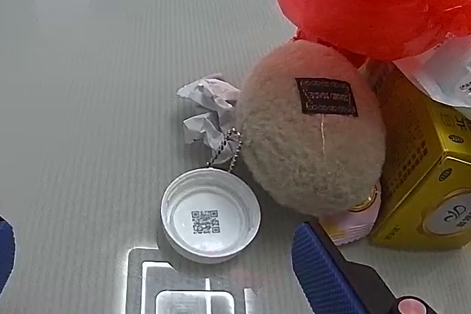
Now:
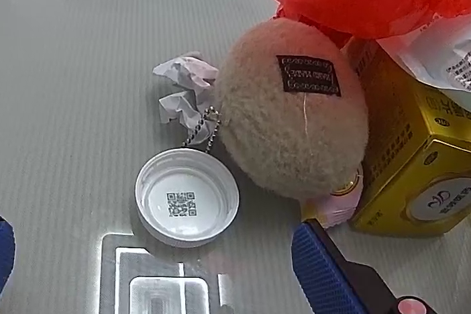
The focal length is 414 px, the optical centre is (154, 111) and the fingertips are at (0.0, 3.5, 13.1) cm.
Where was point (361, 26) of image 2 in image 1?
[376, 48]
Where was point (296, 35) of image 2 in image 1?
[314, 57]
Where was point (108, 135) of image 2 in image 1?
[134, 154]
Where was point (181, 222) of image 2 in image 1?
[205, 239]
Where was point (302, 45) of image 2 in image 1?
[320, 68]
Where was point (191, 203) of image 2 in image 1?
[215, 221]
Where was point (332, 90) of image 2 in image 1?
[349, 111]
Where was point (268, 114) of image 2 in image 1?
[286, 135]
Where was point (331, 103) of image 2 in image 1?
[348, 123]
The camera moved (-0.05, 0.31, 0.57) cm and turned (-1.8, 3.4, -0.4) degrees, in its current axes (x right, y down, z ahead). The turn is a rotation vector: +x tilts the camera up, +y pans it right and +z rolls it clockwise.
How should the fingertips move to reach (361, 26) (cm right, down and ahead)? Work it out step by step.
In image 1: (376, 48)
Lens distortion: too large to triangulate
Depth ≈ 12.6 cm
Right of the camera ≈ 7.0 cm
Down from the camera ≈ -2.9 cm
Offset = (right, down, depth) - fingertips = (7.0, -2.9, 12.6) - (0.0, 3.5, 13.1) = (7.0, -6.4, -0.5) cm
Is that point where the fingertips would close? no
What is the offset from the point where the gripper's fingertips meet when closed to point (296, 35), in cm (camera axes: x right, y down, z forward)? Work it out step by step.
In image 1: (314, 57)
Lens distortion: too large to triangulate
Depth ≈ 14.9 cm
Right of the camera ≈ 5.4 cm
Down from the camera ≈ -2.9 cm
Offset = (right, down, depth) - fingertips = (5.4, -2.9, 14.9) - (0.0, 3.5, 13.1) = (5.4, -6.4, 1.8) cm
Is that point where the fingertips would close? no
